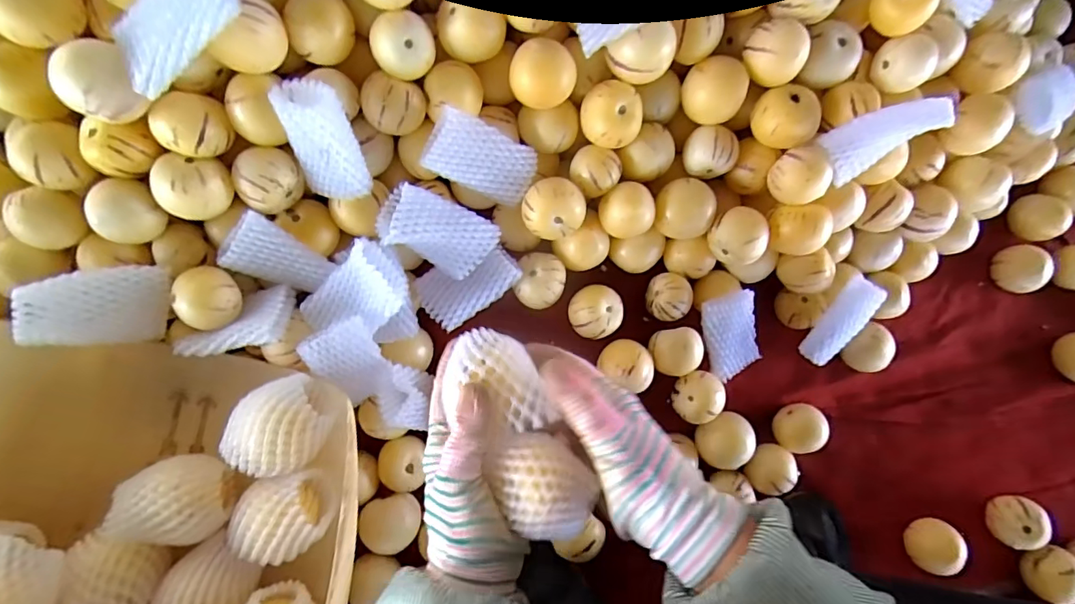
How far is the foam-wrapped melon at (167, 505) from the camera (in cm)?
37.3
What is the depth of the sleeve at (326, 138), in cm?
37.7
